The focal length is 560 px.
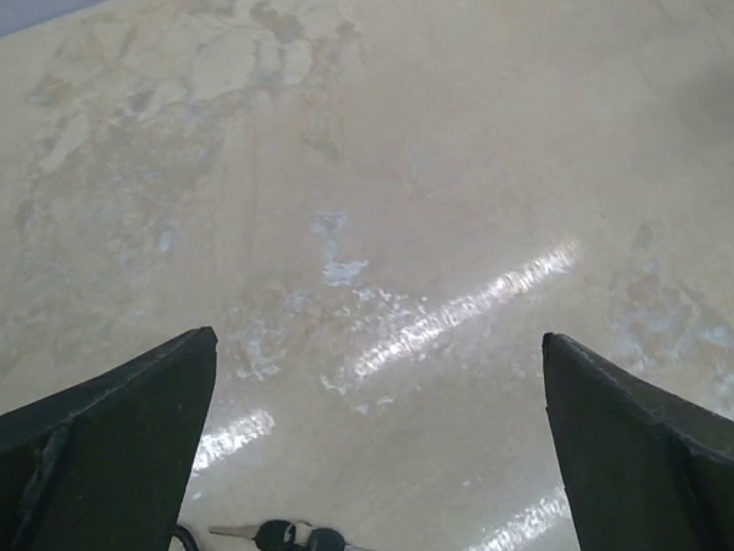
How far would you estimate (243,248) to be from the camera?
1.324 feet

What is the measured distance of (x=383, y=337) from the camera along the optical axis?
15.44 inches

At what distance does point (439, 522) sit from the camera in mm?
364

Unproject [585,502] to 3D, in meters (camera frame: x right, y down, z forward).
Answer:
(0.044, 0.046, 0.111)

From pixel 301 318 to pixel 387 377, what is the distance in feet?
0.236

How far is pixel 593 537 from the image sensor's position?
0.106 metres

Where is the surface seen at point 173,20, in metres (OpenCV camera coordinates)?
(-0.153, -0.202, 0.446)

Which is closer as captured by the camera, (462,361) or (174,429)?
(174,429)

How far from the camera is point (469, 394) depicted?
385mm

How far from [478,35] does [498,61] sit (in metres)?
0.029

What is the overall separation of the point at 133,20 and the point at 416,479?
1.329 ft

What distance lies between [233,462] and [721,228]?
0.404 metres

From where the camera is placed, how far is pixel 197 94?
0.432m

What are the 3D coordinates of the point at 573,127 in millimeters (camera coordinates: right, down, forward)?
(168, -121, 441)

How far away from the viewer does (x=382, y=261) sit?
406 mm

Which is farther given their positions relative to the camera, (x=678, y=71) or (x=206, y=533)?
(x=678, y=71)

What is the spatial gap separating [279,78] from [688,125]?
34.0 cm

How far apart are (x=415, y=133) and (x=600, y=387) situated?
0.356m

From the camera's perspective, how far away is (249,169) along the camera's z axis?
0.418 meters

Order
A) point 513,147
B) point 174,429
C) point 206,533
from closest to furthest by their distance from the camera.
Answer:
point 174,429
point 206,533
point 513,147

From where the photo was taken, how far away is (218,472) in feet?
1.201

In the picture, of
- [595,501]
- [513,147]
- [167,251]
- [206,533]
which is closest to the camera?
[595,501]
